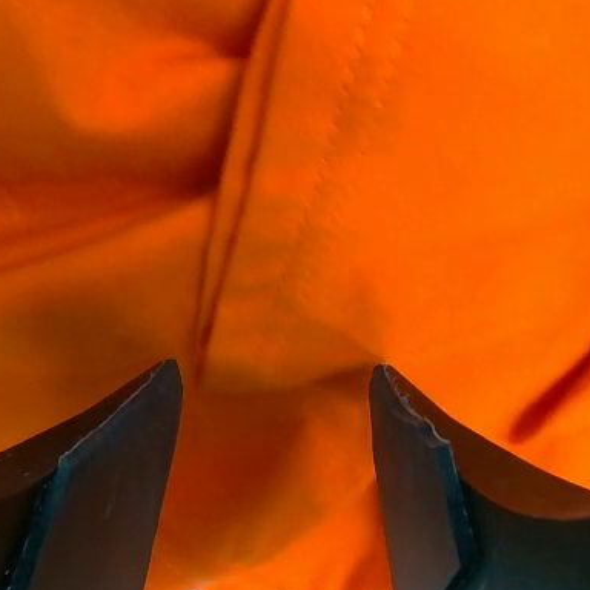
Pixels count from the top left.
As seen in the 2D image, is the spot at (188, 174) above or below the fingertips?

The spot at (188, 174) appears above the fingertips in the 2D image.

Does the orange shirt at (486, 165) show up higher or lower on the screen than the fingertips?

In the image, the orange shirt at (486, 165) appears higher than the fingertips.

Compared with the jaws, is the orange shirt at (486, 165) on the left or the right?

Pretty sure it's right.

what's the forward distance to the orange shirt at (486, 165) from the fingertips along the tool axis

0.015 m or so.

